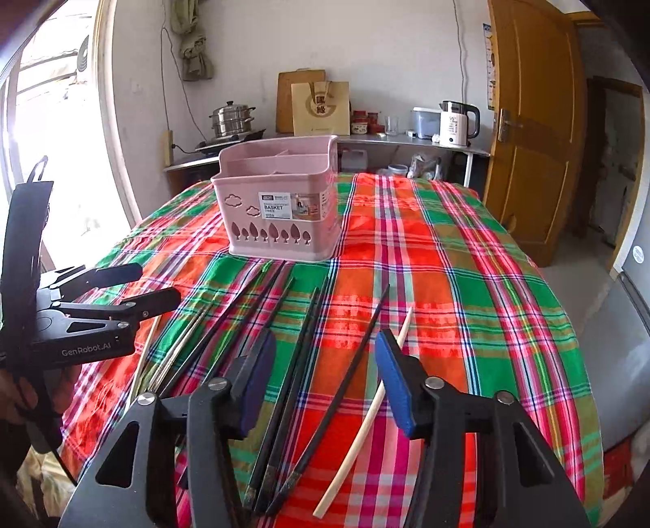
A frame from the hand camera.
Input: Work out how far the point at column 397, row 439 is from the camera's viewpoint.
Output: Looks like 13.9 centimetres.
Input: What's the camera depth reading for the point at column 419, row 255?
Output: Close to 30.3 centimetres.
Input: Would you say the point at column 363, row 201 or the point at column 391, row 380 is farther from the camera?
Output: The point at column 363, row 201.
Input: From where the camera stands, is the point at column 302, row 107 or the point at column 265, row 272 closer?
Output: It looks like the point at column 265, row 272 is nearer.
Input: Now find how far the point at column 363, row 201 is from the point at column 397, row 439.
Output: Roughly 40.6 centimetres in a straight line.
